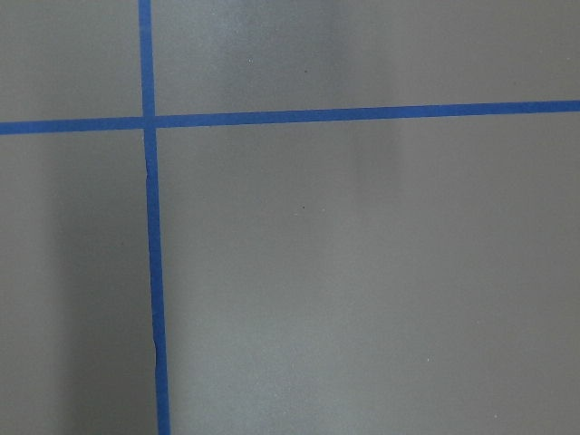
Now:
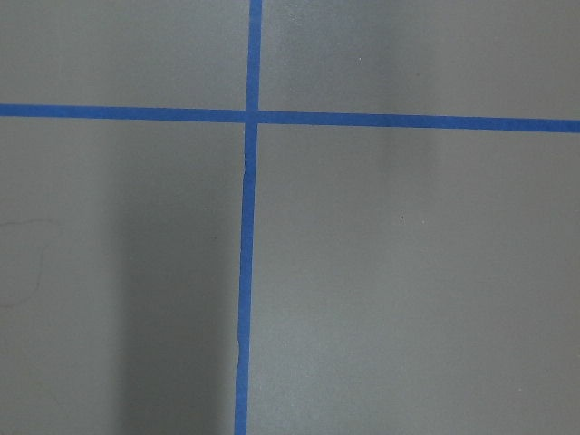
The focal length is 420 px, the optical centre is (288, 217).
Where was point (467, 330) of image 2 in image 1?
[374, 309]
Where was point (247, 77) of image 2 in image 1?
[142, 84]
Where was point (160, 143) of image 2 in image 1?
[60, 155]
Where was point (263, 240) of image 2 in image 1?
[171, 242]
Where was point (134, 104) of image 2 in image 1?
[30, 118]
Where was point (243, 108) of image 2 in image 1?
[139, 114]
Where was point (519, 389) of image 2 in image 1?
[428, 360]
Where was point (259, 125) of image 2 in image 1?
[158, 130]
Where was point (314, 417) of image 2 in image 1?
[236, 409]
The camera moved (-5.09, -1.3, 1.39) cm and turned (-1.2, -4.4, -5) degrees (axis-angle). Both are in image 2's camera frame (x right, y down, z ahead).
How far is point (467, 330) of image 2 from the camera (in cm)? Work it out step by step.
In image 1: (374, 309)
Lens distortion: small
Corrected for the turn = (374, 309) rotated by (1.2, 4.4, 5) degrees = (400, 310)
Disparity in x = 400 - 467 = -67 px
Pixels from centre = 400 - 288 = 112 px
Depth = (focal length · move right - pixels from centre · move ahead) / disparity = (420 · (-5.09) - 112 · 1.39) / (-67) = (-2137.8 - 155.68) / (-67) = -2293.48 / (-67) = 34.2 cm
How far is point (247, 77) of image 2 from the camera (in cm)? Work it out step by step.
In image 1: (142, 84)
Lens distortion: small
Corrected for the turn = (142, 84) rotated by (1.2, 4.4, 5) degrees = (189, 67)
Disparity in x = 189 - 247 = -58 px
Pixels from centre = 189 - 288 = -99 px
Depth = (focal length · move right - pixels from centre · move ahead) / disparity = (420 · (-5.09) - (-99) · 1.39) / (-58) = (-2137.8 - (-137.61)) / (-58) = -2000.19 / (-58) = 34.5 cm
